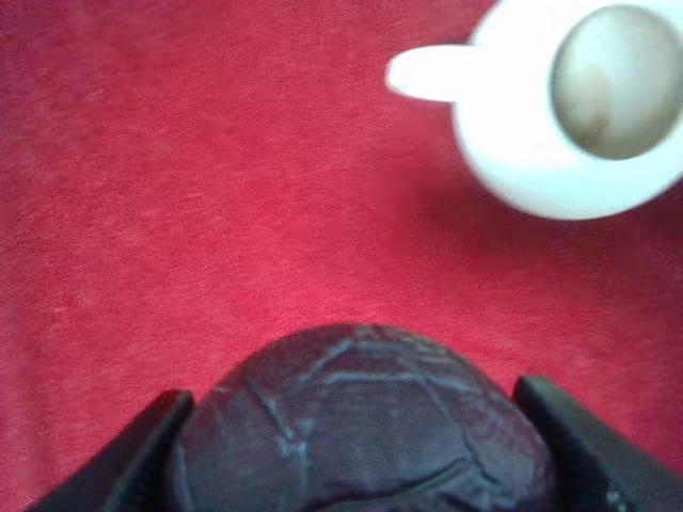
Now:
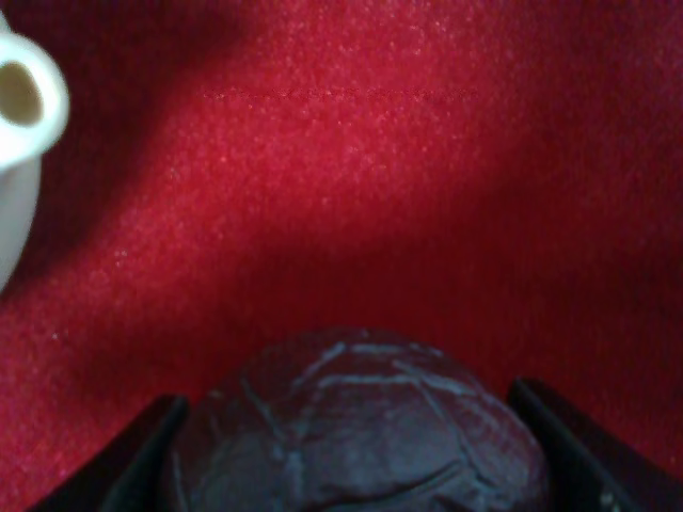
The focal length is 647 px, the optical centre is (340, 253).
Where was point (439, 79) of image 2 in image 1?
out of view
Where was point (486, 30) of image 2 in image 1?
out of view
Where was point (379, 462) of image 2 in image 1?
moved
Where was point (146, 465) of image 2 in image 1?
on the gripper
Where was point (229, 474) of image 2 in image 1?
on the gripper
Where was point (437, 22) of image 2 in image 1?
out of view
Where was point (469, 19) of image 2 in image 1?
out of view
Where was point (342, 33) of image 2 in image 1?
out of view
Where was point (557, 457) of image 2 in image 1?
on the gripper
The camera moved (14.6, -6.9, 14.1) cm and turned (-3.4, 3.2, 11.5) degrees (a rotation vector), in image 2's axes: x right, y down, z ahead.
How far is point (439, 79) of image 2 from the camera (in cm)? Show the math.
In image 1: out of view, so can't triangulate
Estimated depth ≈ 13.5 cm
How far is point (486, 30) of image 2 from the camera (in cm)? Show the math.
In image 1: out of view, so can't triangulate
Estimated depth ≈ 13.5 cm
